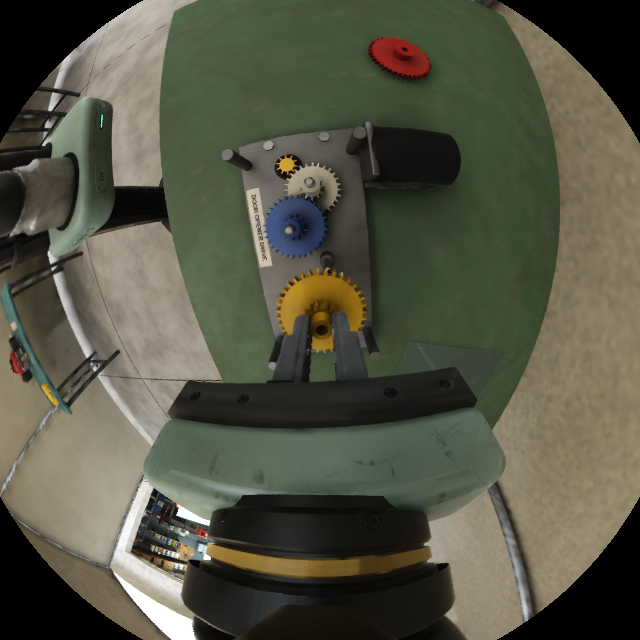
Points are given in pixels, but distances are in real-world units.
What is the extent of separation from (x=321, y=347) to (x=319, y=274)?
6.5 cm

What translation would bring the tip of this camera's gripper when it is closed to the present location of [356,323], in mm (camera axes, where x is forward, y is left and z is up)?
(18, -29, 1)

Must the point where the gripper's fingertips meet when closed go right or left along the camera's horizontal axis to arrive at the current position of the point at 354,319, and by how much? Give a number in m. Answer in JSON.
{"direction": "right", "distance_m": 0.027}

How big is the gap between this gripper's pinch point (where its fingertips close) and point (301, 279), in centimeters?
3.8

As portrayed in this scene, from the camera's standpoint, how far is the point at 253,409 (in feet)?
0.216

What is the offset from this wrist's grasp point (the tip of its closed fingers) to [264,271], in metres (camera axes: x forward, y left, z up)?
(0.086, 0.067, 0.061)

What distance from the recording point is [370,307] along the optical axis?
269 millimetres

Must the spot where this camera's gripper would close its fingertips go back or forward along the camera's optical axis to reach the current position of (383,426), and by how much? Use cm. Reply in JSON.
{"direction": "back", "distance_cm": 10.8}

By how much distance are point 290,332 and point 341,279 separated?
0.204 ft

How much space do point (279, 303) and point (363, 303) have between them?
0.068 metres

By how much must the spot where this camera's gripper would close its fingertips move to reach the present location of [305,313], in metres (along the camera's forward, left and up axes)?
(0.004, 0.012, 0.009)

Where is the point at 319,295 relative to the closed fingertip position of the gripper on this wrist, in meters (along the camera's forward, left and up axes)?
(0.007, 0.002, 0.023)

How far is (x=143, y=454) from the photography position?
1.911 meters

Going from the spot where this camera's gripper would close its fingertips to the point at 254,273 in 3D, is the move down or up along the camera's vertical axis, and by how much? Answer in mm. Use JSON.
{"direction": "up", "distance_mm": 61}

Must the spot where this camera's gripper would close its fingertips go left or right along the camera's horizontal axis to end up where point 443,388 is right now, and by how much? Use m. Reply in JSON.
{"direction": "right", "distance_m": 0.041}

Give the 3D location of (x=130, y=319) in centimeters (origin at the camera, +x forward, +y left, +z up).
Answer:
(126.7, 147.2, 0.4)

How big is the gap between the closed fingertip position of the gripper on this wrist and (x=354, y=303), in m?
0.033

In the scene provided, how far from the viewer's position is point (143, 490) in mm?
2628

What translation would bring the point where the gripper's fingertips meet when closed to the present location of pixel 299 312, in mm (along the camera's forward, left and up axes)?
(13, 18, 10)

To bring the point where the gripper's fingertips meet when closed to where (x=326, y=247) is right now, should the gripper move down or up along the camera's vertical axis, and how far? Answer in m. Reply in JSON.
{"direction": "up", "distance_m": 0.085}
